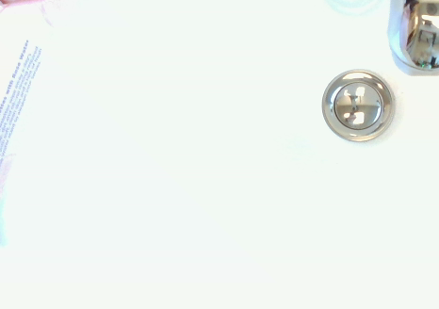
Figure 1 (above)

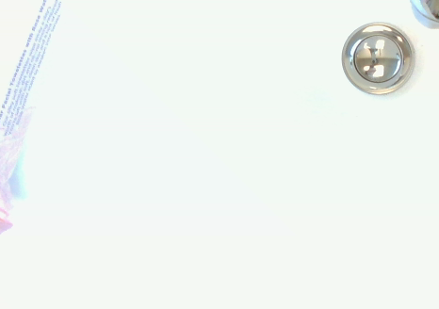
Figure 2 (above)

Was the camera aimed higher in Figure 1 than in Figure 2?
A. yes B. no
A. yes
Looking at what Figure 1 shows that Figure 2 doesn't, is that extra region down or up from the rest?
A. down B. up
B. up
